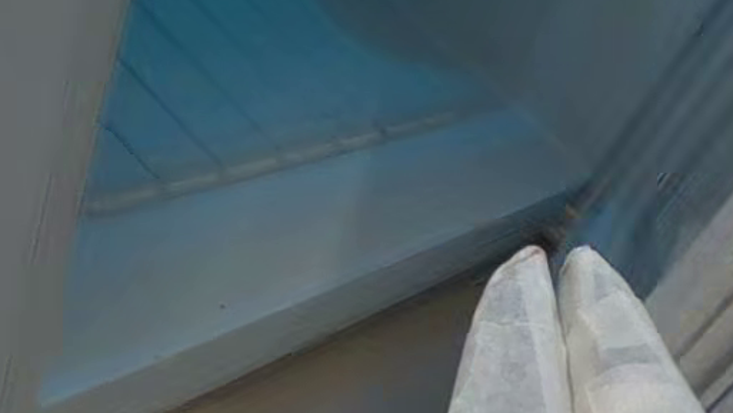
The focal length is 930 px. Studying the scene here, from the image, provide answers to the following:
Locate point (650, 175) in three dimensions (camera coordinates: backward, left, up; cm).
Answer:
(-44.6, -13.7, 1.6)

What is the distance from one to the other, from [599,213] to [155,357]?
25.0 cm

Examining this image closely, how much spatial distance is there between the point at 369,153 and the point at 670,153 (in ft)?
0.463

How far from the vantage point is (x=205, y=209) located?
0.375m

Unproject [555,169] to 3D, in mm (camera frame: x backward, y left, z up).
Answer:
(-473, -96, 19)

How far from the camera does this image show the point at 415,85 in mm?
496

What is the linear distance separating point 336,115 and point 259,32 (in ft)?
0.202

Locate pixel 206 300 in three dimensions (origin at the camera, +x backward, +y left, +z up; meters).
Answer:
(-0.339, 0.056, -0.034)

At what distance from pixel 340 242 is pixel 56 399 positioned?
0.451ft

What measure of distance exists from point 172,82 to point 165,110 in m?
0.022

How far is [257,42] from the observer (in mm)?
473

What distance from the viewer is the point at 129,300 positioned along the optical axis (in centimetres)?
32.5

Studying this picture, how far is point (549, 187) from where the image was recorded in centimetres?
46.6

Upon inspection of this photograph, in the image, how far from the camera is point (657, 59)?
16.73 inches

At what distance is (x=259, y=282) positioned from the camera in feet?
1.170

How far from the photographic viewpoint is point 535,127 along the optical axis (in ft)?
1.558

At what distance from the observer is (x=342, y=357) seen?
409mm
